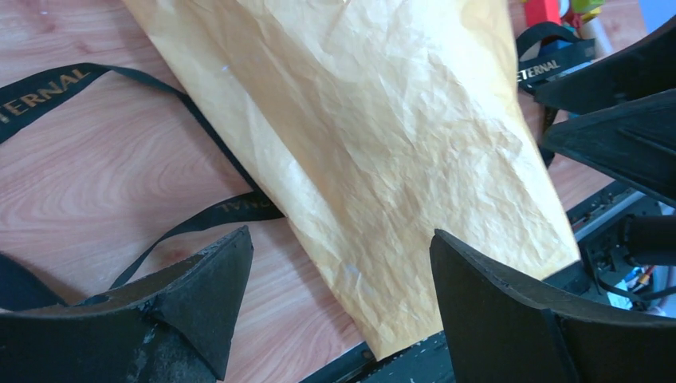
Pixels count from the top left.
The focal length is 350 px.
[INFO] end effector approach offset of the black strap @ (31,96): 9 cm
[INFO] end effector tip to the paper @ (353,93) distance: 8 cm
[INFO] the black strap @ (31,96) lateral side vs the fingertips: left
